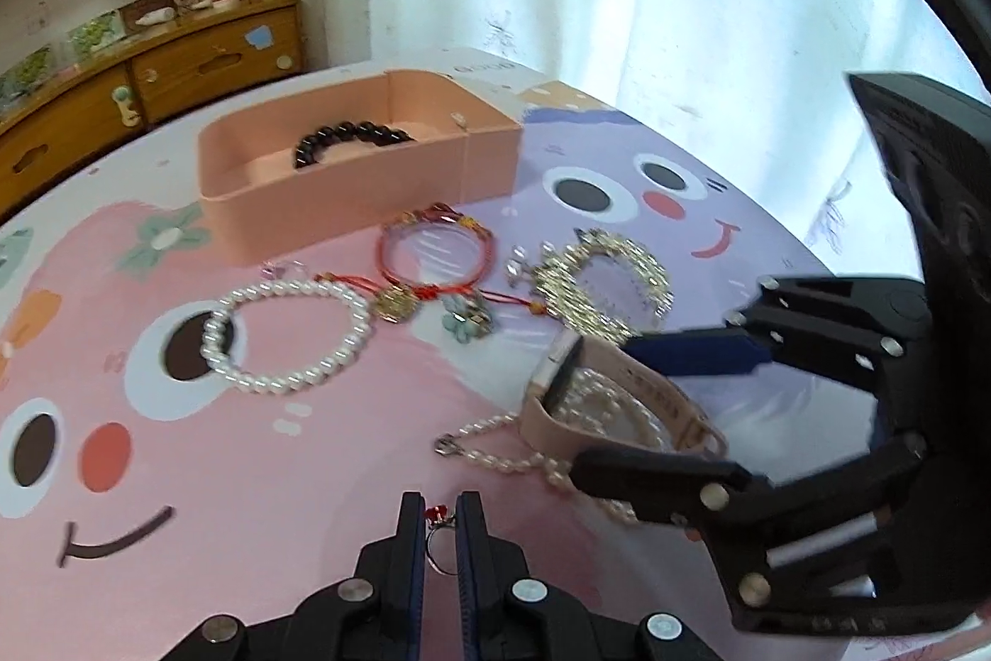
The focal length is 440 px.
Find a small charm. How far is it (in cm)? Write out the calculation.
Pixel: (467, 320)
Edges: (442, 319), (491, 316)
Size in the image = sqrt((491 - 442)**2 + (319 - 316)**2) = 49 px
Real size ~ 2.2 cm
Depth = focal length * real size / size in the image = 440 * 2.2 / 49 = 19.8 cm
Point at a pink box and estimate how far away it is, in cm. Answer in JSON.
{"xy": [266, 208], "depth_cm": 18.9}
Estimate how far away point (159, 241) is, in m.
0.229
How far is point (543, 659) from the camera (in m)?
0.062
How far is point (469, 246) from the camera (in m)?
0.223
